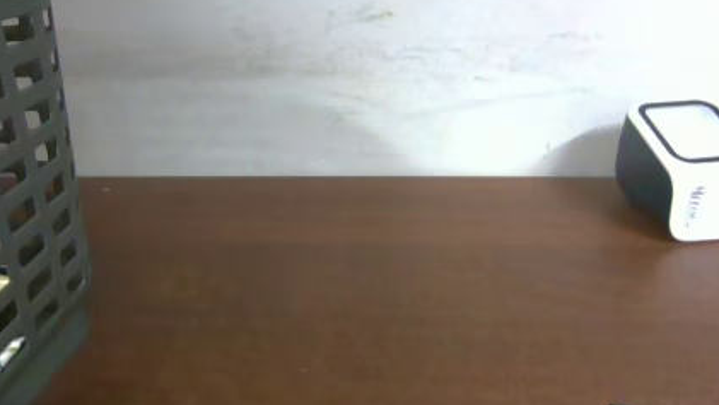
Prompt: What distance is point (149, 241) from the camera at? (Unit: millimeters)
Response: Roughly 521 mm.

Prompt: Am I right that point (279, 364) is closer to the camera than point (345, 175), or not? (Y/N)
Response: Y.

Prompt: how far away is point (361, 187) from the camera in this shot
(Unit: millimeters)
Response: 617 mm from the camera.

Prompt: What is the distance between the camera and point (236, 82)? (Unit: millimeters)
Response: That's 613 mm.

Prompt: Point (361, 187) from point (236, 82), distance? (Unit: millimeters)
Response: It comes to 178 mm.

